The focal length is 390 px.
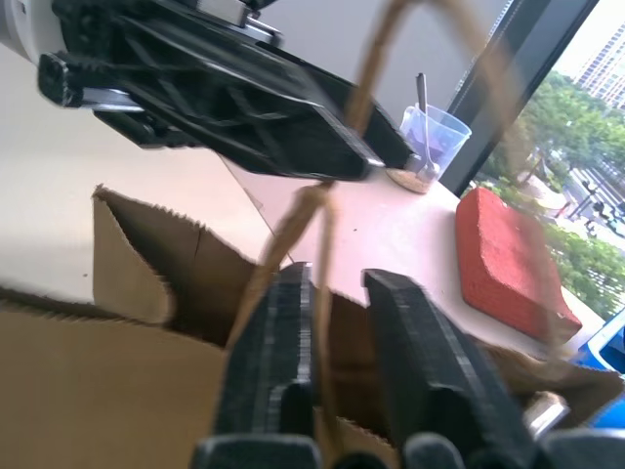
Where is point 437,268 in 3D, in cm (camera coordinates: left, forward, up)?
(-14.4, 42.9, -3.8)

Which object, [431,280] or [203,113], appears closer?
[203,113]

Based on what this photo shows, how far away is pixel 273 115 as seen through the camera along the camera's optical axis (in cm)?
8.9

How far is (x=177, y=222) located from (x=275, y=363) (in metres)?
0.07

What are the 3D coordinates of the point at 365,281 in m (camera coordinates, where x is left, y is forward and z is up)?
(-0.014, 0.092, -0.011)

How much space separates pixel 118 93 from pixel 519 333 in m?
0.42

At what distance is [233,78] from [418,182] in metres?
0.51

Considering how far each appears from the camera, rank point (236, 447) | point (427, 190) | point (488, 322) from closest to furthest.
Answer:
point (236, 447) < point (488, 322) < point (427, 190)

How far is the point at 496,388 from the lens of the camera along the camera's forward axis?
0.06 metres

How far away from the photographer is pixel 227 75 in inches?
3.49

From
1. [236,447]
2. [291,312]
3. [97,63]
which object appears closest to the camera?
[236,447]

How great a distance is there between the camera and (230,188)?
0.38 metres

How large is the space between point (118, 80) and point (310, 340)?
0.286 feet

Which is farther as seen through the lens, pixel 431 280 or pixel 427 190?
pixel 427 190

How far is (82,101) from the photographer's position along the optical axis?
10.6 cm

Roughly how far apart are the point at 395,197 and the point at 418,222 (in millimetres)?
53

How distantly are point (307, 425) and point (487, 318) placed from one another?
38.2cm

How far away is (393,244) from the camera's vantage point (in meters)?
0.43

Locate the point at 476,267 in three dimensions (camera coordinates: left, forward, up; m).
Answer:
(-0.178, 0.408, -0.035)

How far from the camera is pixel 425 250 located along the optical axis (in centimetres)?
45.1

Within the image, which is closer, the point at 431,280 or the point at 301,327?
the point at 301,327

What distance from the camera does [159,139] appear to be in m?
0.13

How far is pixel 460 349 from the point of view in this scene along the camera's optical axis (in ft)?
0.22
